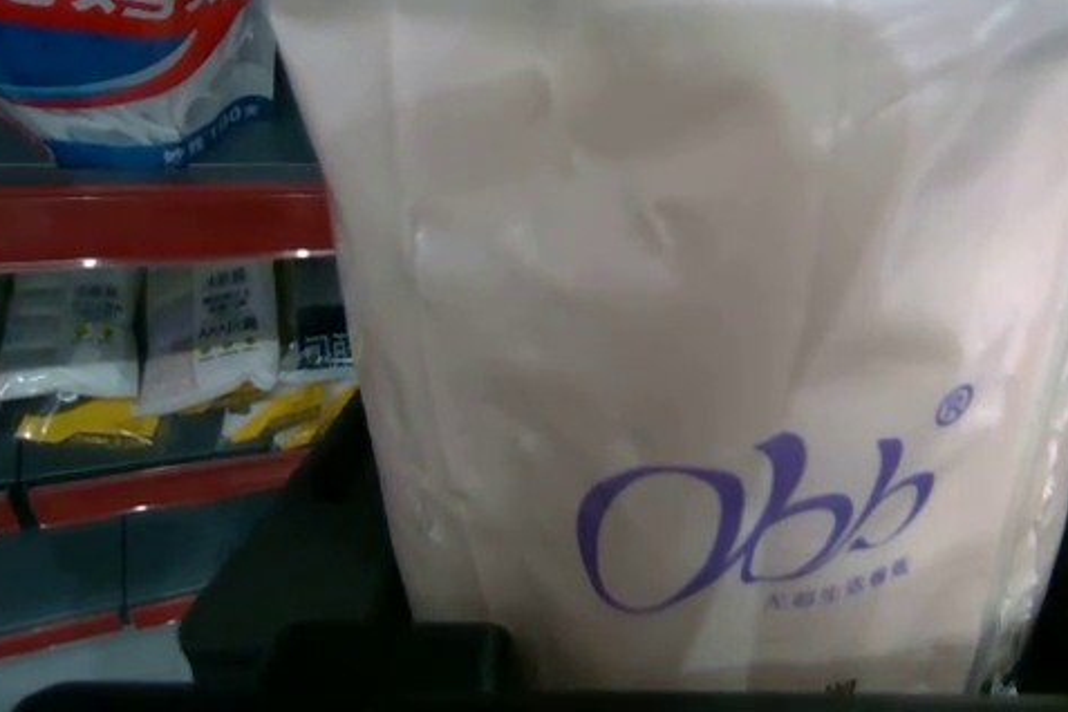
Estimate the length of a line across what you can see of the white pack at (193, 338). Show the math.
Real size ~ 11.6 cm
Edges: (148, 338), (276, 338)
Apparent size = 276 - 148 = 128 px
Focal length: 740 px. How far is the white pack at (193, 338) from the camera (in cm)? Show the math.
Depth = focal length * real size / apparent size = 740 * 11.6 / 128 = 67.1 cm
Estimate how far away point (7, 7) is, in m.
0.26
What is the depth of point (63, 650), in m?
0.91
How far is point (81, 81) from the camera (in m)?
0.28
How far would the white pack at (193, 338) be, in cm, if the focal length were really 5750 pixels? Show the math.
Depth = focal length * real size / apparent size = 5750 * 11.6 / 128 = 521.1 cm
